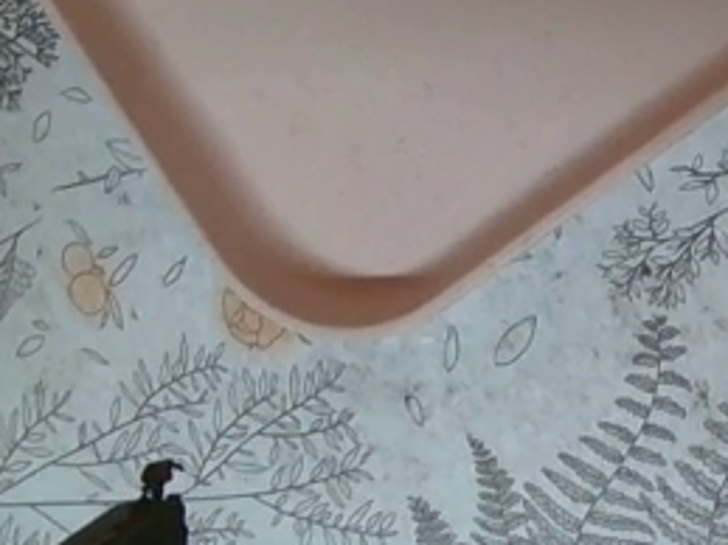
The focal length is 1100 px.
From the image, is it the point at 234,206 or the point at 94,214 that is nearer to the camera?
the point at 234,206

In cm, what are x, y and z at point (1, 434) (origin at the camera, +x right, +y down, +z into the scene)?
(-8.3, 3.7, 27.3)

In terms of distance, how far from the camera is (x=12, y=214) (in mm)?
258

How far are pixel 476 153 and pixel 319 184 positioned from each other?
1.33 inches

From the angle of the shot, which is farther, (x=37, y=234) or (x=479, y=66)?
(x=37, y=234)

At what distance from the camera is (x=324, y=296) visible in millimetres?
215

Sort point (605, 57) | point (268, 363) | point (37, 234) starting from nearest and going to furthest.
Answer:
point (605, 57) < point (268, 363) < point (37, 234)

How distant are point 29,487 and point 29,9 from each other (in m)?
0.110

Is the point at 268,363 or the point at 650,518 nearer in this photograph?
the point at 650,518

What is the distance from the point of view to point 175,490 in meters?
0.252

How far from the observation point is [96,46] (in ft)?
0.735

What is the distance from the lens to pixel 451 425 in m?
0.216

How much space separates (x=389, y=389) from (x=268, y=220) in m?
0.041

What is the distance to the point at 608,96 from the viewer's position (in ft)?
0.610

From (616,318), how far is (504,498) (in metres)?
0.044

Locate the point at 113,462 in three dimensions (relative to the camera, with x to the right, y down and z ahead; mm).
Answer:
(-55, 42, 258)

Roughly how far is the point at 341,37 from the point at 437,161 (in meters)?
0.030

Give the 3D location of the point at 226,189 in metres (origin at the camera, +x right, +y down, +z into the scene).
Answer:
(-0.027, -0.017, 0.223)

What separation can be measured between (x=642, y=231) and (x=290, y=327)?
0.068m

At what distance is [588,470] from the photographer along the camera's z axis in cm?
20.5

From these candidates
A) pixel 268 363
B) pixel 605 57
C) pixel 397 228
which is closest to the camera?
pixel 605 57

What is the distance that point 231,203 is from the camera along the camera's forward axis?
0.223 meters

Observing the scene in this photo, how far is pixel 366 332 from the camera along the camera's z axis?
0.203 meters
